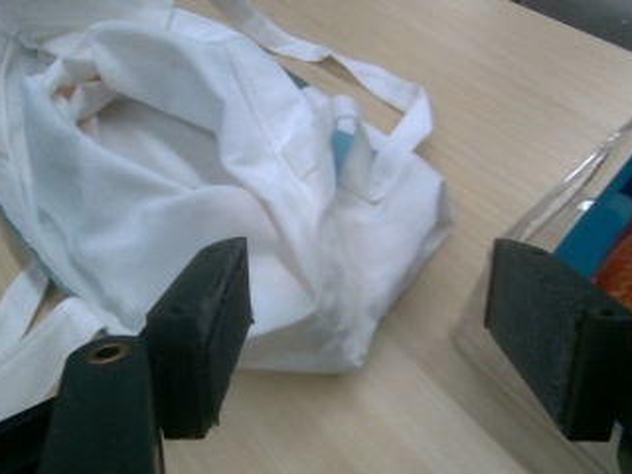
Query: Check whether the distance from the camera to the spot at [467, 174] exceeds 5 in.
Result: yep
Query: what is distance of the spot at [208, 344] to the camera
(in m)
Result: 0.071 m, roughly.
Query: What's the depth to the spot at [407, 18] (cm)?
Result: Roughly 43.0 cm from the viewpoint.
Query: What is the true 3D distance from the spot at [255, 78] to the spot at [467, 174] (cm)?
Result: Looks like 16.0 cm.
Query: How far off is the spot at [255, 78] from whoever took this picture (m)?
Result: About 0.259 m.
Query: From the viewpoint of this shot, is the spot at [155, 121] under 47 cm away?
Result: yep
